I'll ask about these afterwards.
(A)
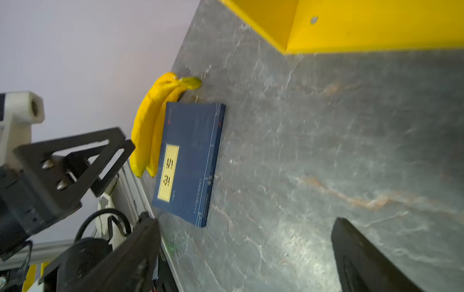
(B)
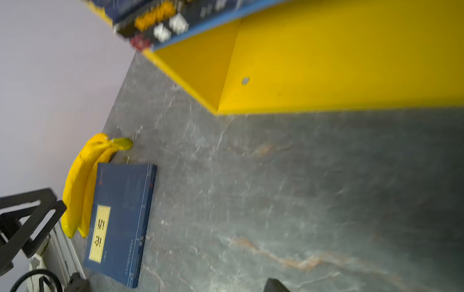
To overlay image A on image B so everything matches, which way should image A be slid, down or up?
down
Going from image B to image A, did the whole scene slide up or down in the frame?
up
